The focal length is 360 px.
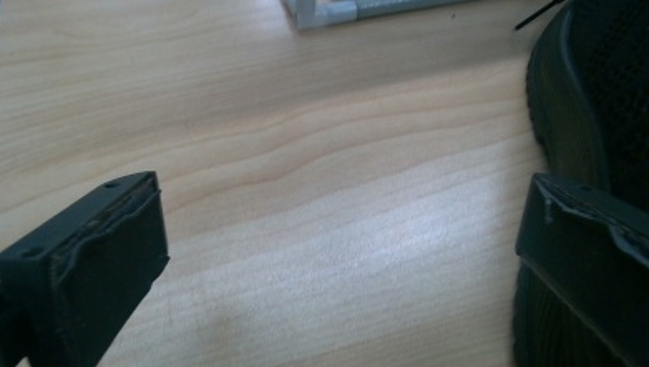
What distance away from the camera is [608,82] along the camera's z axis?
0.136 m

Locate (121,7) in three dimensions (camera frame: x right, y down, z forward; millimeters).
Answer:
(-120, -104, 212)

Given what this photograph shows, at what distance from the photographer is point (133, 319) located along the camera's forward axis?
122 millimetres

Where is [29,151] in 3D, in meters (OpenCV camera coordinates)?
(-0.130, -0.014, 0.156)

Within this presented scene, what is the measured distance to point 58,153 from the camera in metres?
0.156

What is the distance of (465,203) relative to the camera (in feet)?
0.498

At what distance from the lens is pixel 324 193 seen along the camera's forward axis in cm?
15.1

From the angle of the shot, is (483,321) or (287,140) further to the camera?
(287,140)

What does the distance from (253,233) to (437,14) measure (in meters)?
0.174

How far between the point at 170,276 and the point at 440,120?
137 millimetres

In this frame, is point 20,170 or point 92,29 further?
point 92,29

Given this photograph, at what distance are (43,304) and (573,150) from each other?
0.173 meters

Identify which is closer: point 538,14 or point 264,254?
point 264,254

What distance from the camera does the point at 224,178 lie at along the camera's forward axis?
15.3cm

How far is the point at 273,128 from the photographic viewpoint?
168mm

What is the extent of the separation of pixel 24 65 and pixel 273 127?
13.7 centimetres

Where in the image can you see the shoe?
[613, 97]

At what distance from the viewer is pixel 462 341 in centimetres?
12.3
